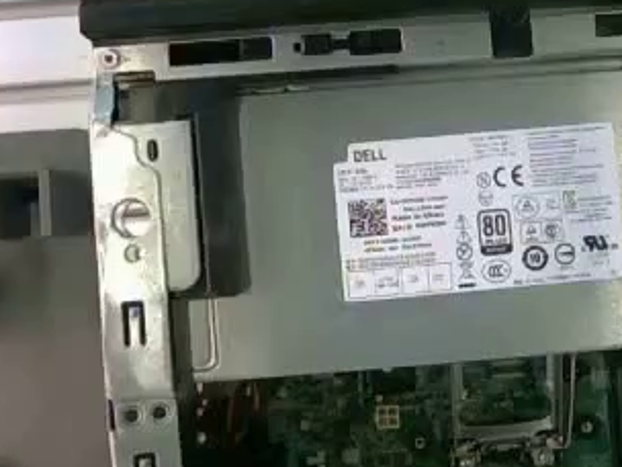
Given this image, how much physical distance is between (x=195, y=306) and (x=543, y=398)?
0.199m

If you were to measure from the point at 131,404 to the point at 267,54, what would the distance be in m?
0.095

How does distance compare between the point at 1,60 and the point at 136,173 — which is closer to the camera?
the point at 136,173

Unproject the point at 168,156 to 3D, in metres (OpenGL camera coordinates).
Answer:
(-0.036, 0.020, -0.208)

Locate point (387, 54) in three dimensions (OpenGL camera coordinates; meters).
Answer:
(0.020, 0.047, -0.209)

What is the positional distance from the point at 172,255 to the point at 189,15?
0.061 meters

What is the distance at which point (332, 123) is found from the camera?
21.8cm

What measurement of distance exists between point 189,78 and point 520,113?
89mm

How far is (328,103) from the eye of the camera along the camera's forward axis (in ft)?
0.716

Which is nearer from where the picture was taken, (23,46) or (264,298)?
(264,298)

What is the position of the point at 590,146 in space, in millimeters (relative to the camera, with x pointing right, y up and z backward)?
(76, 24, -217)

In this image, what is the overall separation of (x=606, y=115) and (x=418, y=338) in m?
0.080

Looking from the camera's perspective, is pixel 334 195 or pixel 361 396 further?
pixel 361 396

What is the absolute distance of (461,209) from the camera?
218mm

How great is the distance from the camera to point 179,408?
0.210 m

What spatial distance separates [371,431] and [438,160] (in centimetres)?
17.6

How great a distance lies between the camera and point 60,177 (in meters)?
0.348

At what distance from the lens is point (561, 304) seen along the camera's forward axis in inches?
8.59

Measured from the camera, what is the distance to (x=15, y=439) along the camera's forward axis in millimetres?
375

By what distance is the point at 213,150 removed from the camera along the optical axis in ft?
0.689

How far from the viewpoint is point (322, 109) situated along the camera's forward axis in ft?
0.716
